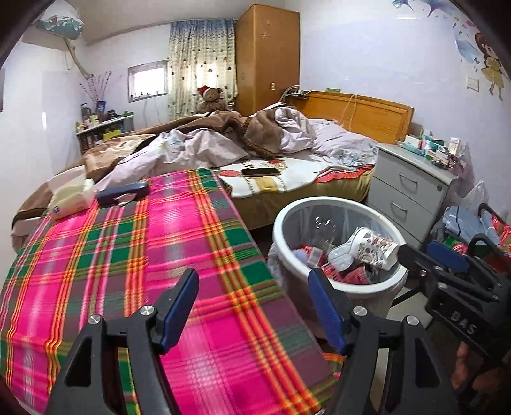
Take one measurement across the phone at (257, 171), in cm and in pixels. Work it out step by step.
Physical span: about 16.1 cm
Edges: (241, 172), (279, 171)
Span in the image = sqrt((279 - 241)^2 + (172 - 171)^2) = 38 px
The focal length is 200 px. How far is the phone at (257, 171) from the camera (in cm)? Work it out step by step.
Depth = focal length * physical span / span in the image = 200 * 16.1 / 38 = 84.7 cm
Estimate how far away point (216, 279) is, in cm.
23.1
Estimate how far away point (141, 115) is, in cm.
203.3
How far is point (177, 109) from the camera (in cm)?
211.6
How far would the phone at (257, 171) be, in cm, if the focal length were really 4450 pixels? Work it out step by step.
Depth = focal length * physical span / span in the image = 4450 * 16.1 / 38 = 1885.4 cm
